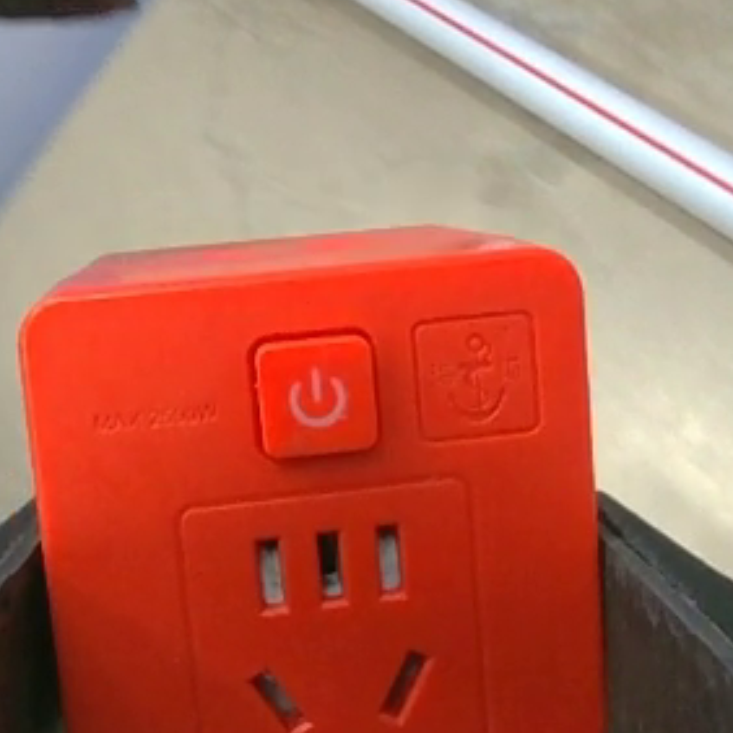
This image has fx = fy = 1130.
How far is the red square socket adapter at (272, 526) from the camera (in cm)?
11.7
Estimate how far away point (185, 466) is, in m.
0.114
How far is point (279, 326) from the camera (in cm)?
11.4
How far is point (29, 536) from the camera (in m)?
0.121
